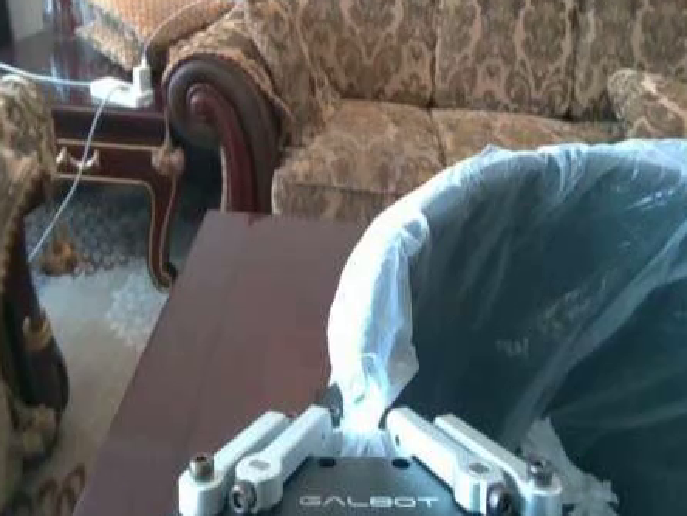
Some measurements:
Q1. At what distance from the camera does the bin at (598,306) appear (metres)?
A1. 0.259 metres

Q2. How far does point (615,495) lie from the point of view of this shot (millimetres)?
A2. 295 millimetres

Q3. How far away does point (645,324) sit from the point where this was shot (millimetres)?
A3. 262 millimetres

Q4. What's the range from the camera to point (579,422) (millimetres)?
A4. 296 millimetres

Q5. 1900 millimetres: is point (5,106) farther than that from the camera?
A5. Nope

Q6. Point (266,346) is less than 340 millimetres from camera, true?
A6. Nope

